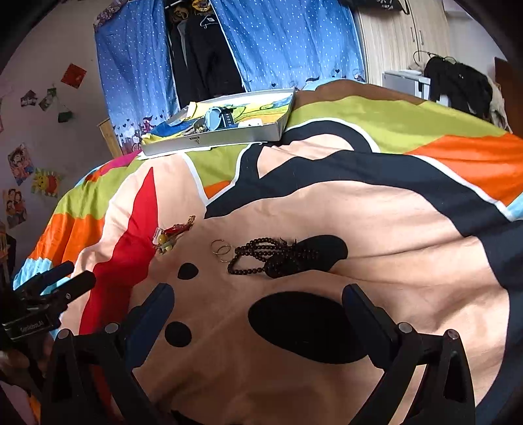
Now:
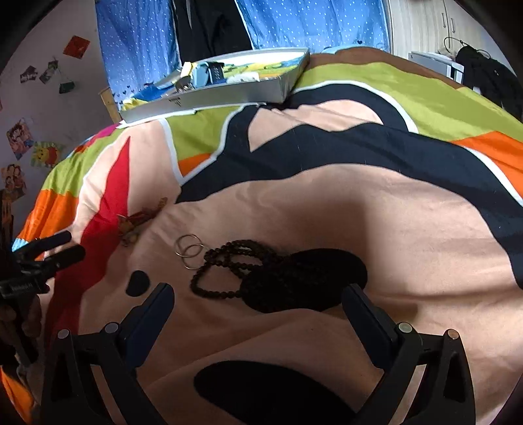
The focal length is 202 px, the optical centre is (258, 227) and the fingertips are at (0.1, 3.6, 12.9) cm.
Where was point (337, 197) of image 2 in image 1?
[323, 204]
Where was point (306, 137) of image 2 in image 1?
[298, 165]
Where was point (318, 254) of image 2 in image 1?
[315, 240]
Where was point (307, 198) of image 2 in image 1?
[302, 206]
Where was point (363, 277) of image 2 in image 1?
[346, 252]
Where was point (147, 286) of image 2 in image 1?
[195, 273]
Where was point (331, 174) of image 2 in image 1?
[317, 189]
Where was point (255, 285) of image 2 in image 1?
[274, 264]
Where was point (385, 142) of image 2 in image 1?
[353, 163]
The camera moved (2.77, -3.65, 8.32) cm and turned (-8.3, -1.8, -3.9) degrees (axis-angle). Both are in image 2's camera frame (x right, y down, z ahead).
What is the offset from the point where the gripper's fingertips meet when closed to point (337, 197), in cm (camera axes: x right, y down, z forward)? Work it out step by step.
Match in image 1: (323, 204)
Lens distortion: small
With the camera's turn undone = (323, 204) rotated by (8.3, 1.8, 3.9) degrees = (334, 178)
Shift in y = 178 - 197 = -19 px
Pixels from centre = 178 - 227 = -49 px
Depth = (focal length × move down - pixels from centre × move ahead) / shift = (202 × (-3.65) - (-49) × 8.32) / (-19) = (-737.3 - (-407.68)) / (-19) = -329.62 / (-19) = 17.3 cm
Right of the camera ≈ 7.3 cm
Down from the camera ≈ -2.8 cm
From the fingertips = (right, down, depth) - fingertips = (7.3, -2.8, 17.3) - (0.1, 3.6, 12.9) = (7.2, -6.4, 4.4) cm
Is that point where the fingertips would close? no
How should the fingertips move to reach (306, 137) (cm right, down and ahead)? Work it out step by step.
Match in image 1: (298, 165)
Lens distortion: small
With the camera's turn undone = (298, 165) rotated by (8.3, 1.8, 3.9) degrees = (313, 134)
Shift in x = 313 - 306 = 7 px, too small to triangulate
Estimated depth ≈ 18.7 cm
Right of the camera ≈ 4.9 cm
Down from the camera ≈ -9.3 cm
From the fingertips = (right, down, depth) - fingertips = (4.9, -9.3, 18.7) - (0.1, 3.6, 12.9) = (4.8, -12.9, 5.8) cm
Is that point where the fingertips would close? no
